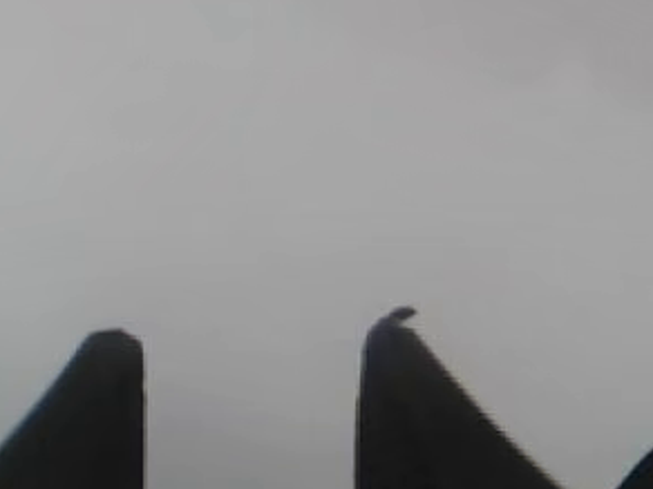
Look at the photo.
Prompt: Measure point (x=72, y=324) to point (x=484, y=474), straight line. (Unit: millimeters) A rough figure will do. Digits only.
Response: 273

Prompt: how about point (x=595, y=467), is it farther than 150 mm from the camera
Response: Yes.

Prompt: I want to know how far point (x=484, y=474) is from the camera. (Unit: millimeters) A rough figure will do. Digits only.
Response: 91

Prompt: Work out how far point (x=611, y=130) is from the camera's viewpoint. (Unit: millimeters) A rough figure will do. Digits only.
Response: 371

